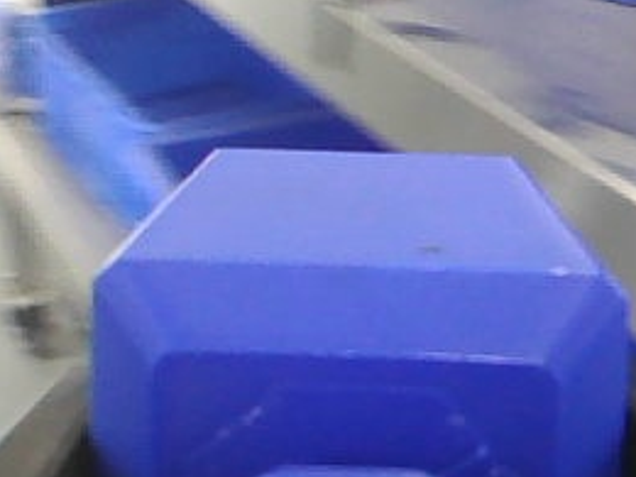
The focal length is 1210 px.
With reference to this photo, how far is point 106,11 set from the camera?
1.65m

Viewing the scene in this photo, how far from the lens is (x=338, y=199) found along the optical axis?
12.4 centimetres

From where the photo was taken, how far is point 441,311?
0.324 feet

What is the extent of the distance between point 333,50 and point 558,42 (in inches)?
4.84

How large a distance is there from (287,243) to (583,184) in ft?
1.28

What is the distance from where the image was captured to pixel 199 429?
0.320ft

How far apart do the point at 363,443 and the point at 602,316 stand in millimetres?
23

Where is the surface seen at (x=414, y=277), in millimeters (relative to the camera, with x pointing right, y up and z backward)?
(8, -3, -102)

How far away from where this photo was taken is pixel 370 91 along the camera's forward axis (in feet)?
2.07

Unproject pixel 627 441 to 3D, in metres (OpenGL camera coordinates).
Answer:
(0.027, -0.017, -0.106)

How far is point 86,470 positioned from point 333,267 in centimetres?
2.7

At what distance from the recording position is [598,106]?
0.55 metres

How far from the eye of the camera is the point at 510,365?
0.310 feet

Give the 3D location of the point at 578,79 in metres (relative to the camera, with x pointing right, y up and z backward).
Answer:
(0.126, 0.077, -0.579)

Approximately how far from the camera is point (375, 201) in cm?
12.0

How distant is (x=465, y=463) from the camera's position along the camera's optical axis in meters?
0.10
